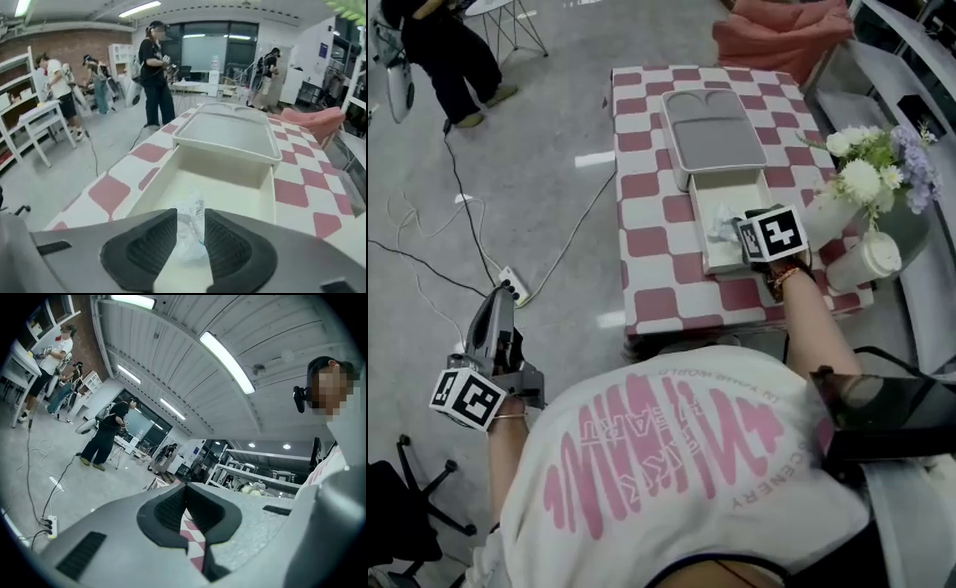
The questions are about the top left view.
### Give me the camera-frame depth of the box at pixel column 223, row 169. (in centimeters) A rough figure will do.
23 cm

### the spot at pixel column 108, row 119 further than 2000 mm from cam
Yes

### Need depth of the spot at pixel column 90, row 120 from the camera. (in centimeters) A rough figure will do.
276 cm

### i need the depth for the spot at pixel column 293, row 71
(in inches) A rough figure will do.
97 in

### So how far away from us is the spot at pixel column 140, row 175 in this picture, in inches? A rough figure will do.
10 in

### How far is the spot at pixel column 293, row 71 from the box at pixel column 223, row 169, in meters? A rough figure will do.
4.36 m

